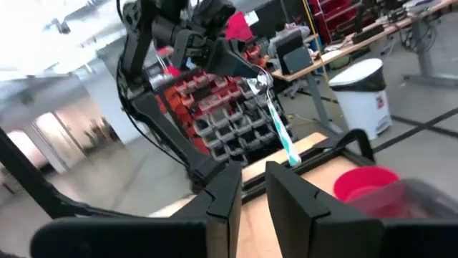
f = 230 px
Along the viewing direction, how far away is the bin located at (x=358, y=85) (m)? Return JSON. -> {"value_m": 1.85}
how long the bin located at (x=358, y=85) is (m)? Return JSON. -> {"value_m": 0.64}
